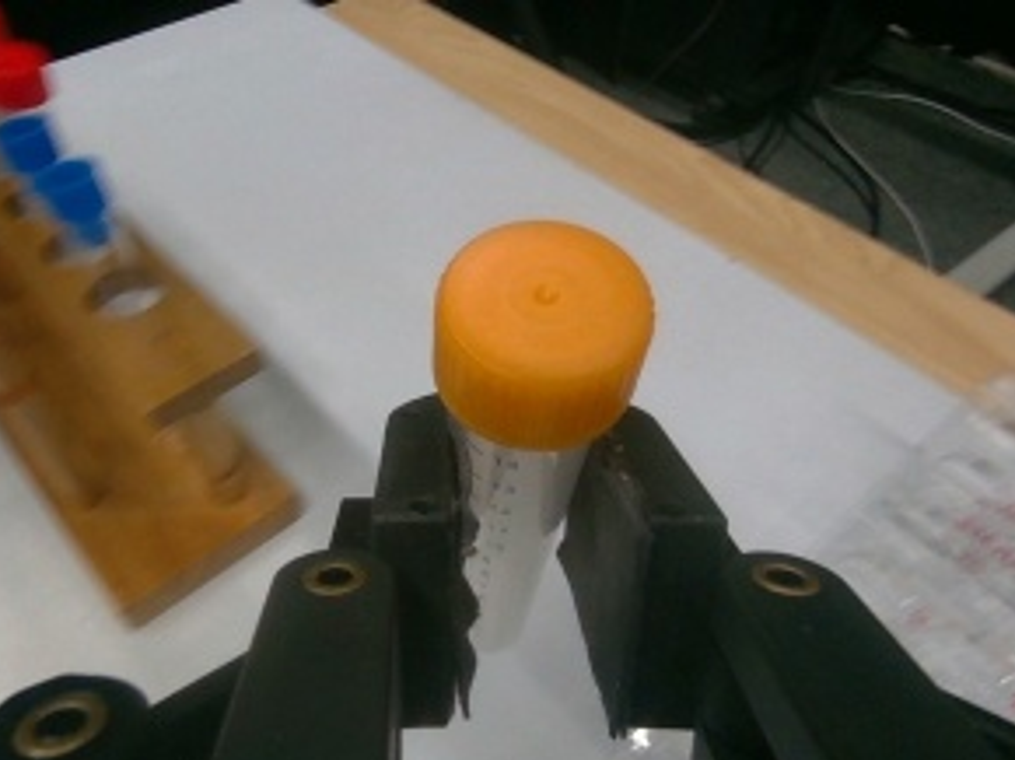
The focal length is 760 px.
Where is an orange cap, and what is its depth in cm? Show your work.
Location: (540, 295)
Opposite edges: (544, 222), (544, 450)
Size in pixels = 450 - 222 = 228 px
Actual size ≈ 1.8 cm
Depth = focal length · actual size / size in pixels = 760 · 1.8 / 228 = 6.0 cm
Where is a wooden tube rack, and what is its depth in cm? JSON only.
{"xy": [99, 351], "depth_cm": 20.6}
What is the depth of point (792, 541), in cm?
26.7
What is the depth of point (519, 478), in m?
0.077
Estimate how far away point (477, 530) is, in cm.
8.7
